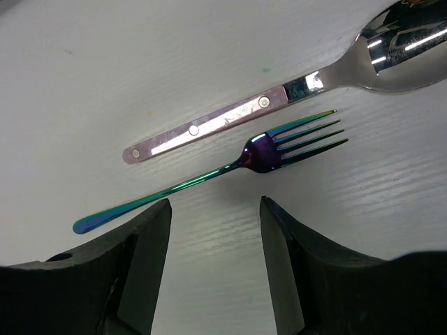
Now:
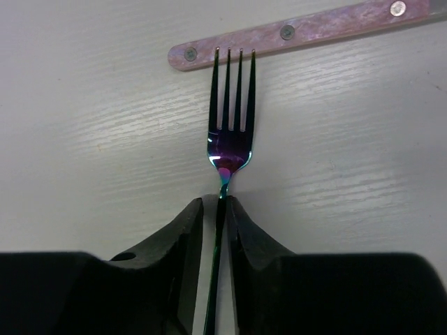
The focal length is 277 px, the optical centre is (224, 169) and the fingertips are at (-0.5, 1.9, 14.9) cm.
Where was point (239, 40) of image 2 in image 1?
[164, 140]
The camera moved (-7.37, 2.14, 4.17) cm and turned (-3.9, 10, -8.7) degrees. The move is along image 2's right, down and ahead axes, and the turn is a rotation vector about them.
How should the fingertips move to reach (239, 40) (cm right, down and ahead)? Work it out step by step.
In image 1: (164, 140)
Lens distortion: small
Corrected for the turn = (164, 140) rotated by (3.9, -10, 8.7) degrees = (117, 105)
Shift in x = 117 − 239 = -122 px
Pixels from centre = 117 − 224 = -107 px
Depth = (focal length × move right − pixels from centre × move ahead) ÷ shift = (277 × (-7.37) − (-107) × 4.17) ÷ (-122) = (-2041.49 − (-446.19)) ÷ (-122) = -1595.3 ÷ (-122) = 13.1 cm
Right of the camera = (x − centre x) × depth ÷ focal length = (239 − 224) × 13.1 ÷ 277 = 0.7 cm
Down from the camera = (y − centre y) × depth ÷ focal length = (40 − 169) × 13.1 ÷ 277 = -6.1 cm
From the fingertips = (right, down, depth) − fingertips = (0.7, -6.1, 13.1) − (-0.5, 1.9, 14.9) = (1.2, -8.0, -1.8) cm
Would closing now pinch that exact spot? no
